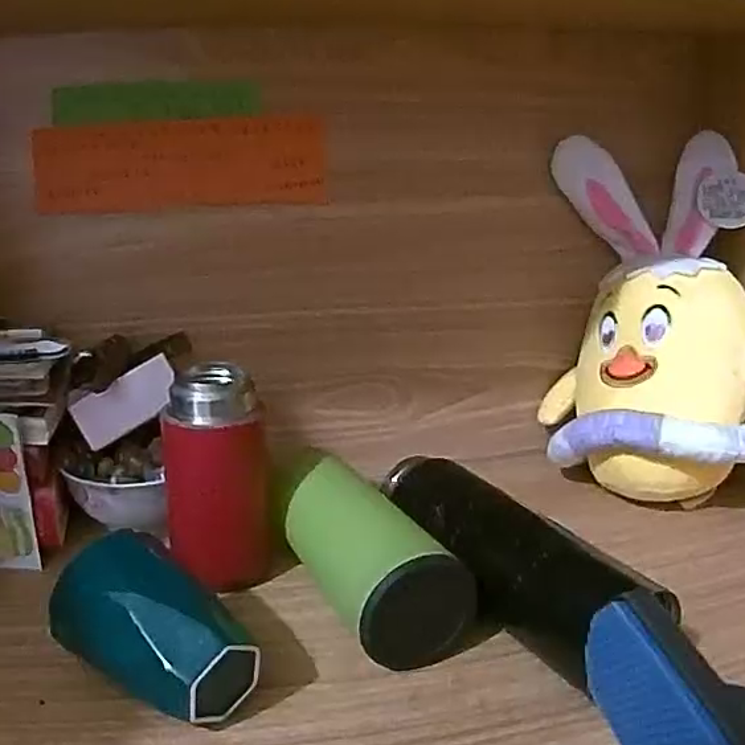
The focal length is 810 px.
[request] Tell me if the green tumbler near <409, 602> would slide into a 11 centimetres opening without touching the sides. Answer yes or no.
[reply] yes
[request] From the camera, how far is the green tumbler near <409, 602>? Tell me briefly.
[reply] Approximately 37.8 centimetres.
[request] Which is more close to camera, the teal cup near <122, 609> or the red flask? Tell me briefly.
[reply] The teal cup, it seems.
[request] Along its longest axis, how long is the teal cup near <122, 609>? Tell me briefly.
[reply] It comes to about 10.7 centimetres.
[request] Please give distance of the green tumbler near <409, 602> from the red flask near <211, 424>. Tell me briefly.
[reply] Around 14.6 centimetres.
